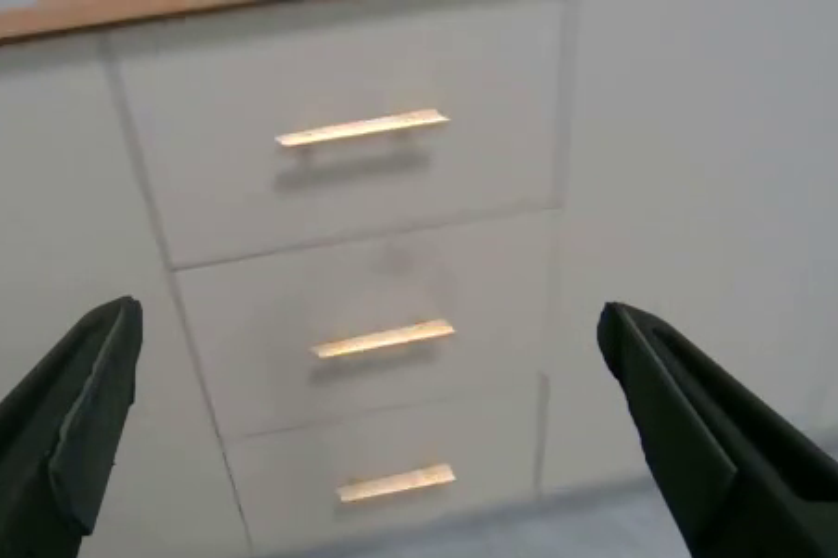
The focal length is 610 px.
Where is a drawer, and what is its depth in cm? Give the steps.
Location: (253, 75)
Opposite edges: (142, 150), (557, 78)
Size in pixels = sqrt((557 - 142)^2 + (150 - 78)^2) = 421 px
Actual size: about 41.2 cm
Depth = focal length * actual size / size in pixels = 610 * 41.2 / 421 = 59.7 cm
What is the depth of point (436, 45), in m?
0.565
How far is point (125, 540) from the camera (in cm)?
84.3
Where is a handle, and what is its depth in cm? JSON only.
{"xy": [418, 119], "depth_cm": 59.0}
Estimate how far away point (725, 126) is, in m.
0.665
